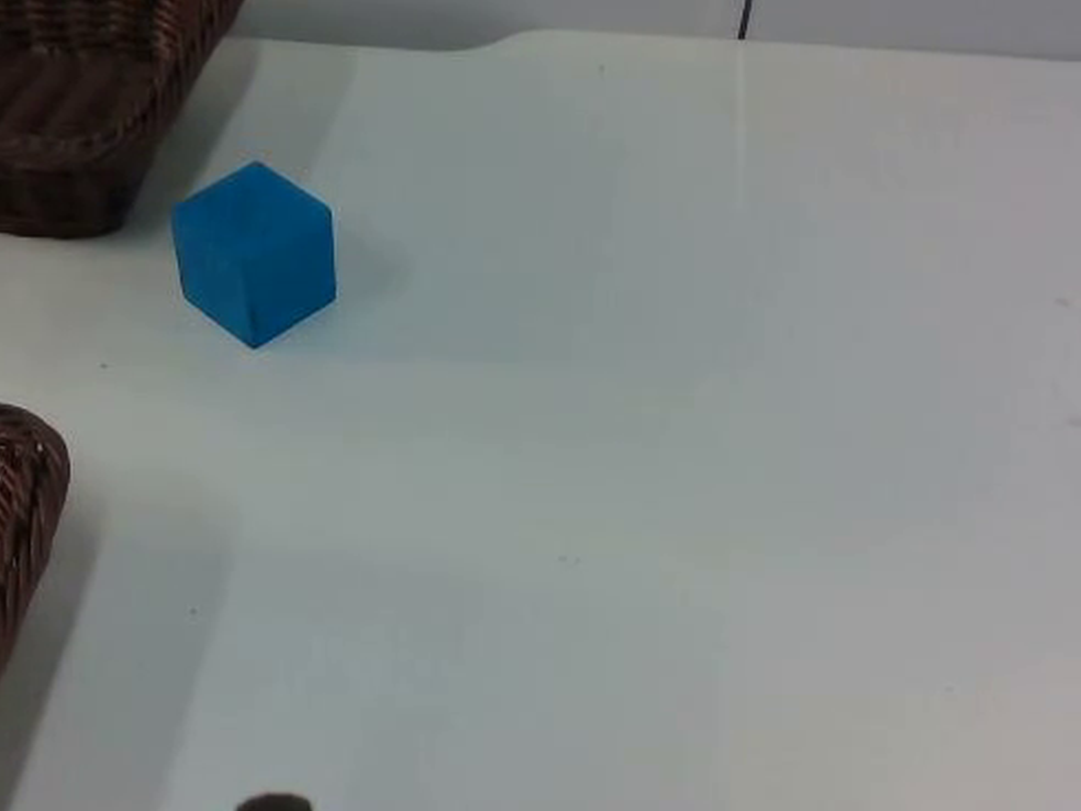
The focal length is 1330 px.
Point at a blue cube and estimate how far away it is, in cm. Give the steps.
Pixel: (251, 253)
Opposite edges: (216, 180), (296, 324)
Size in pixels = √((296 − 216)² + (324 − 180)²) = 165 px
Real size ≈ 6.8 cm
Depth = focal length × real size ÷ size in pixels = 1330 × 6.8 ÷ 165 = 54.8 cm
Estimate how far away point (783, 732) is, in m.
0.445
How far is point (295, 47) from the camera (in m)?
0.731
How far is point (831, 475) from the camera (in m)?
0.519
